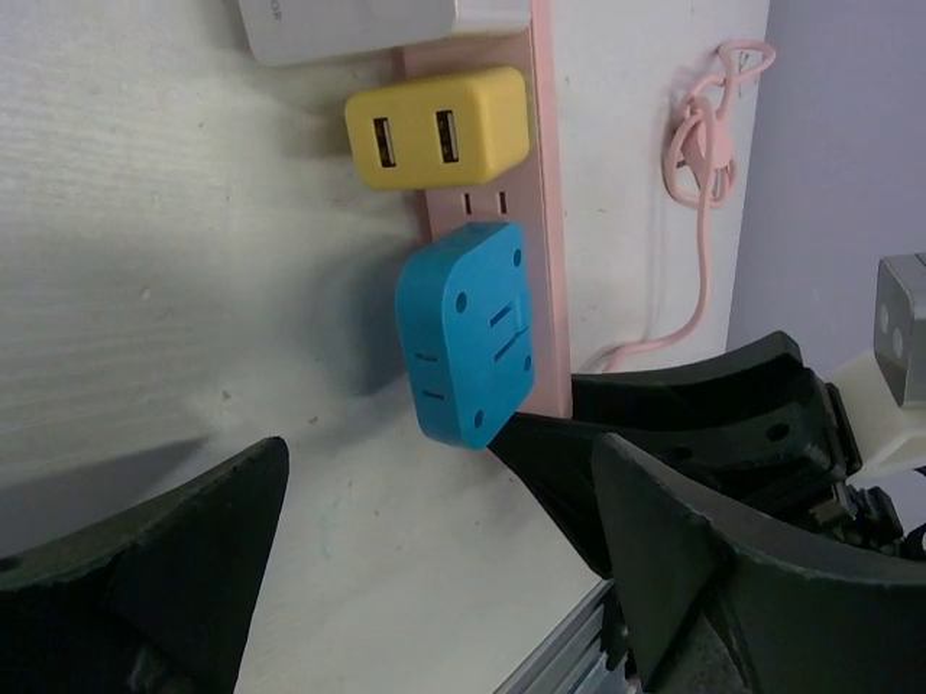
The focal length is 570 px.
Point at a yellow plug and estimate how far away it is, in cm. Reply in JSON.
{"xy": [436, 129], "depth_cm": 14.0}
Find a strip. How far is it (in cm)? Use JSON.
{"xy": [543, 217], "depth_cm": 18.6}
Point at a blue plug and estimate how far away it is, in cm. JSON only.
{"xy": [463, 333], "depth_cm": 16.7}
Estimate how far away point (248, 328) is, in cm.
15.8
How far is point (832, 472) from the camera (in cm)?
17.3
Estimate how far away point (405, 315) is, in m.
0.16
